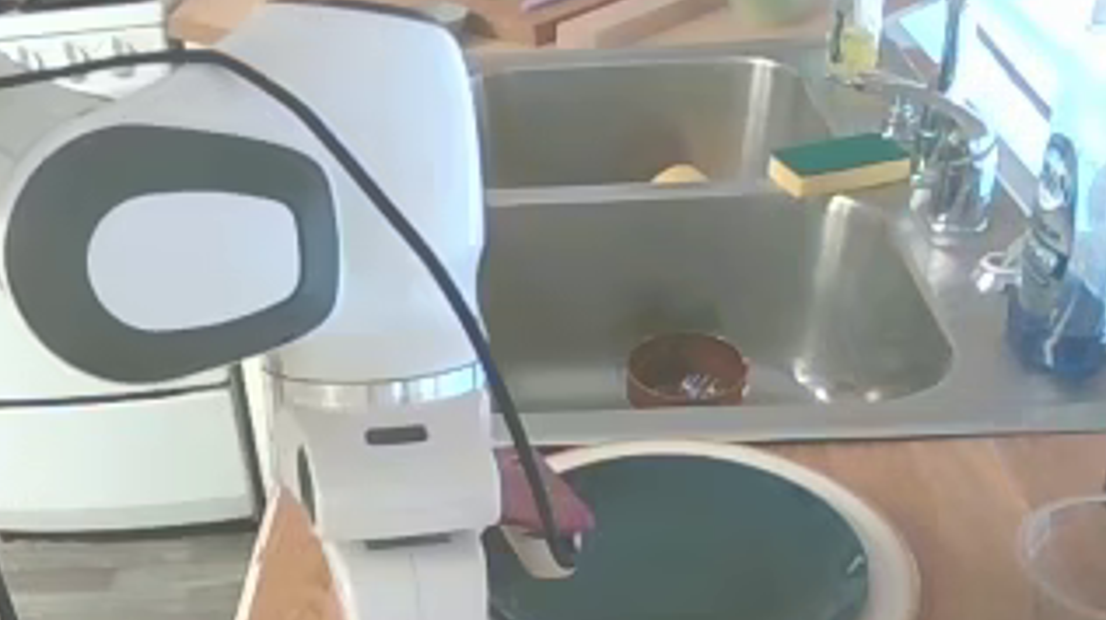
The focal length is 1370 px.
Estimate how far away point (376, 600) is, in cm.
45.3
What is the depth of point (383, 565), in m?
0.457
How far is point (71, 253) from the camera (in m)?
0.432
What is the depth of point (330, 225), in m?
0.459
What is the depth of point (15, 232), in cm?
43.9
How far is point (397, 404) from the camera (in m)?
0.488
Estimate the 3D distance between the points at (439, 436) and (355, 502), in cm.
4.5
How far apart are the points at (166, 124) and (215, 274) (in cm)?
5.2
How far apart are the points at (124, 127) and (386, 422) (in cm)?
13.4
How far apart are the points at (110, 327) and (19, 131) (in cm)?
13.5
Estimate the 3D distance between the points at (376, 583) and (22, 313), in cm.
14.6
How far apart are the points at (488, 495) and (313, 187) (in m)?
0.117
